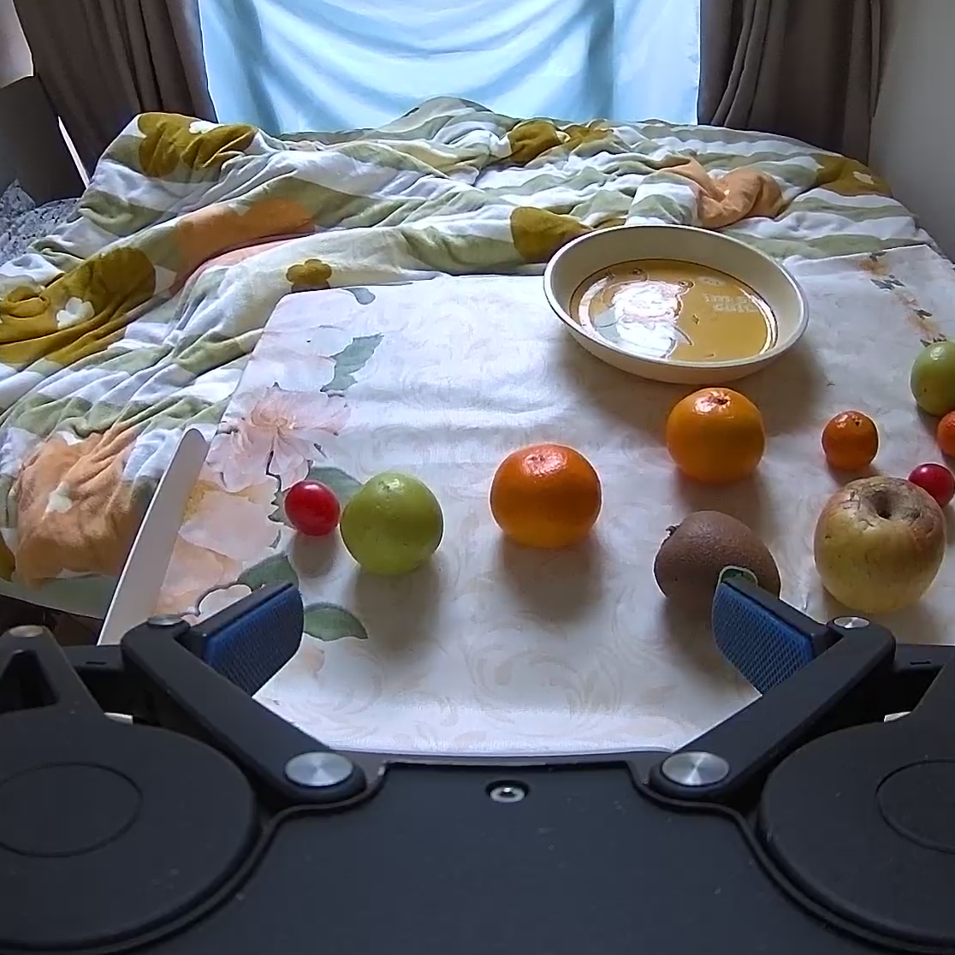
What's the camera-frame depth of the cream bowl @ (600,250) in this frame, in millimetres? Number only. 512
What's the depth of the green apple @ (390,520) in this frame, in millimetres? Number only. 305
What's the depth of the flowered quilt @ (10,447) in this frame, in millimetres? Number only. 680
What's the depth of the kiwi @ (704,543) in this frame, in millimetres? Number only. 286
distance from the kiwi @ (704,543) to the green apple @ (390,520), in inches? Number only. 5.9
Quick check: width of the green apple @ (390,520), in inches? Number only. 2.0
